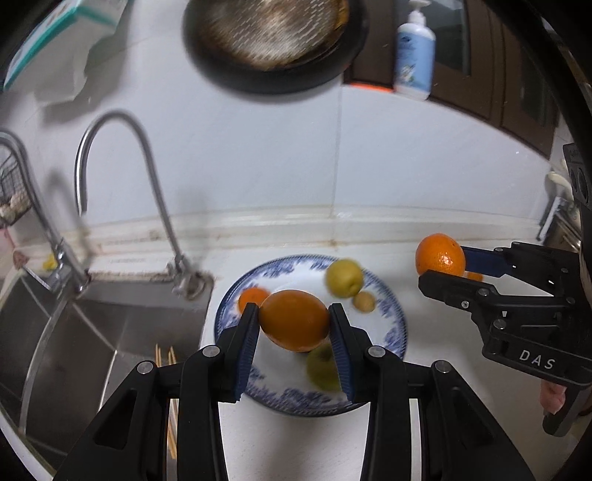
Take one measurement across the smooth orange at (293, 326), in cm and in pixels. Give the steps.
Physical size ~ 3.0 cm
Opposite edges: (291, 351), (297, 289)
Size in pixels = sqrt((297 - 291)**2 + (351 - 289)**2) = 62 px
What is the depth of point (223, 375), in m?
0.067
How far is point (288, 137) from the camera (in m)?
0.271
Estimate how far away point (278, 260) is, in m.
0.315
